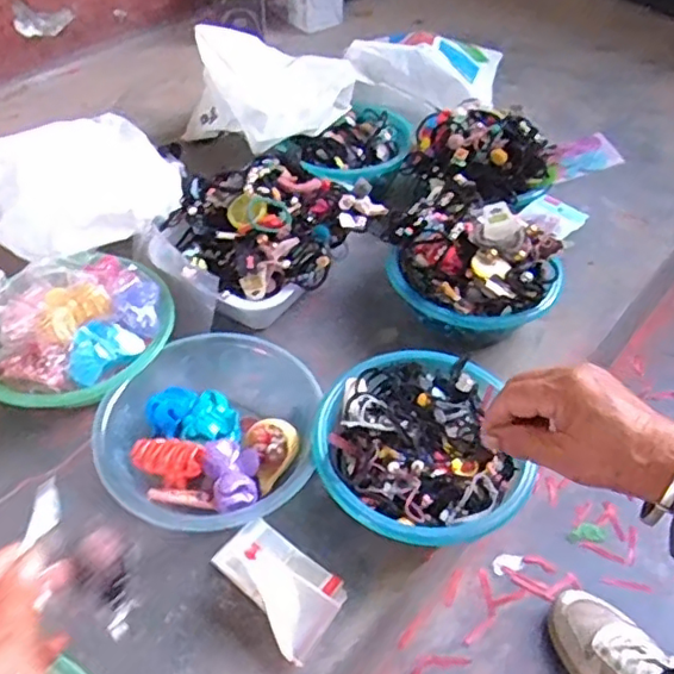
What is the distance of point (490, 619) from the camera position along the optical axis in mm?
843

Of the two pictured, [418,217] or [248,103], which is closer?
[418,217]

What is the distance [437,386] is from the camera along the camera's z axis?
0.74 m

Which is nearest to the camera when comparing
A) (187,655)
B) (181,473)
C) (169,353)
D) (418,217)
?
(187,655)

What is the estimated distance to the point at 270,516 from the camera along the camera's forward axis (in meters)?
0.71

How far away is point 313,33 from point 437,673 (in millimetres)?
1409

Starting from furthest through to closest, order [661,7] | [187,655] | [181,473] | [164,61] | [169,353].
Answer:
1. [661,7]
2. [164,61]
3. [169,353]
4. [181,473]
5. [187,655]

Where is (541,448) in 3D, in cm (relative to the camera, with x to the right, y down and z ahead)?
(12.4, 6.7, 41.4)

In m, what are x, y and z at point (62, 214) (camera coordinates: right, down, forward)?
(-0.395, -0.176, 0.958)

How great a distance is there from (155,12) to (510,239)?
1.13 meters

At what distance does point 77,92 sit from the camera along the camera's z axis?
4.571 feet

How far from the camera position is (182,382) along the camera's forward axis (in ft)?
2.74

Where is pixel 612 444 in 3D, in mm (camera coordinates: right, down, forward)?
(159, 62, 395)

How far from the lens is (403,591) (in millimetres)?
696

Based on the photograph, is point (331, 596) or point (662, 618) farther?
point (662, 618)

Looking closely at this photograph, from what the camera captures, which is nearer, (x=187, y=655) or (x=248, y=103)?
(x=187, y=655)

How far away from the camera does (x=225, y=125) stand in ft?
3.81

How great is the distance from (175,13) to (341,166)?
0.83 m

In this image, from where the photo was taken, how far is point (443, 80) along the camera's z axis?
46.03 inches

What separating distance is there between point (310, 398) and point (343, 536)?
0.16m

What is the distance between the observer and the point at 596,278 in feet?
3.33

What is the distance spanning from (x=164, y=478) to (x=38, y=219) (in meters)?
0.46

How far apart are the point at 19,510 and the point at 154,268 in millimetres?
331
